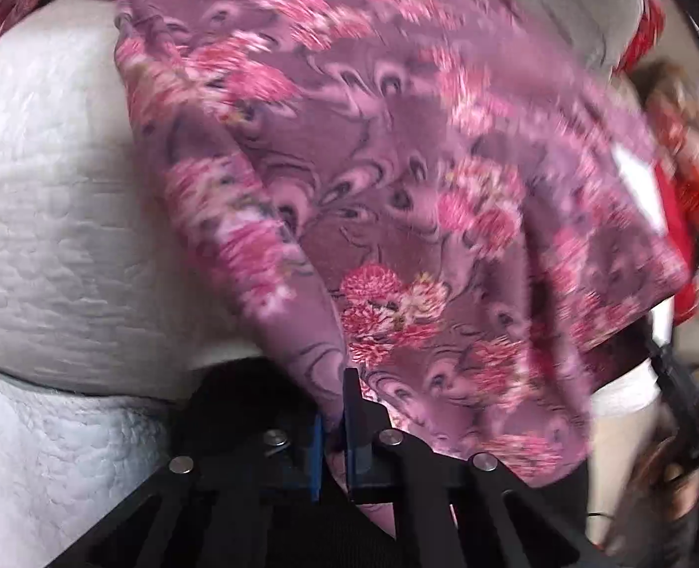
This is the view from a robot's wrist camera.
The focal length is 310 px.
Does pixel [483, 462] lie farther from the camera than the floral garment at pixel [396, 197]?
no
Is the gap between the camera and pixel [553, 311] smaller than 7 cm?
no
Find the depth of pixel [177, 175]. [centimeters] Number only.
7.7
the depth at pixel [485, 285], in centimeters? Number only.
12.7
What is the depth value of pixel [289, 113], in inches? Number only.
4.0
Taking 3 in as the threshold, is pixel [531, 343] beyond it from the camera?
yes
